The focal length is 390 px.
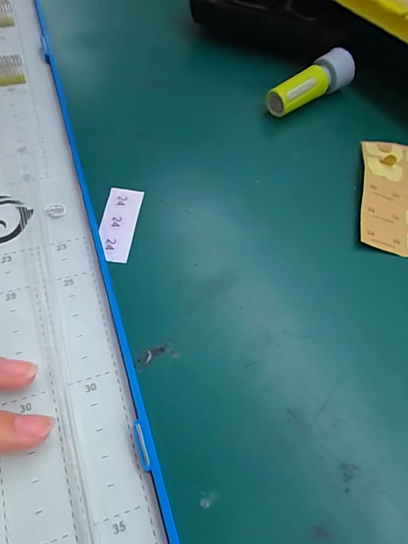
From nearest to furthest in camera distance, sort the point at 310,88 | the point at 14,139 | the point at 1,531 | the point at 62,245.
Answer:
the point at 1,531, the point at 62,245, the point at 14,139, the point at 310,88

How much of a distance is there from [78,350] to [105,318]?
1.8 cm

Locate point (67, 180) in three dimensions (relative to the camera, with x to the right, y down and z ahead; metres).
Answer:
(-0.073, -0.049, 0.207)

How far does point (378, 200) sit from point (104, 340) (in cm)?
16.8

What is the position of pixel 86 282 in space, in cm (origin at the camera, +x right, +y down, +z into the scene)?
(-5.5, 0.5, 18.3)

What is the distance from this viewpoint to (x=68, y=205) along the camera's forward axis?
0.656ft

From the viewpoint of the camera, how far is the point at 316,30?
0.26 metres

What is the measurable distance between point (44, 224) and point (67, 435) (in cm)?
10.1

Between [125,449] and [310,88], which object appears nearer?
[125,449]

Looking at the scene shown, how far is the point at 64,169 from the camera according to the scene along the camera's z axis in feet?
0.69

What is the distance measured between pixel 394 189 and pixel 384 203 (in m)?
0.01

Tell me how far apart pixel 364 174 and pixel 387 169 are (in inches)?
0.69

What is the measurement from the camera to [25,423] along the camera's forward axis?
14.0 centimetres

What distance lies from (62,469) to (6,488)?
2.0 centimetres

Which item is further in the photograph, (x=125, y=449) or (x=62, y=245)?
(x=62, y=245)

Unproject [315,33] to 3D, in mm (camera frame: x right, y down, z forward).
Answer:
(75, -161, 263)

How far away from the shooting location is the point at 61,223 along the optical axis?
19.5 centimetres

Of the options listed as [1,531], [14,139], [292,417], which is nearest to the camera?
[1,531]

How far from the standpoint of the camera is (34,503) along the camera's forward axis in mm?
139

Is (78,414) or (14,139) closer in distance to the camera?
(78,414)

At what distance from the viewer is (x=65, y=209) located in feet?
0.66

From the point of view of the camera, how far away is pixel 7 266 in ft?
0.60

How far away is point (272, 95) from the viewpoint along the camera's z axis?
24.5 centimetres
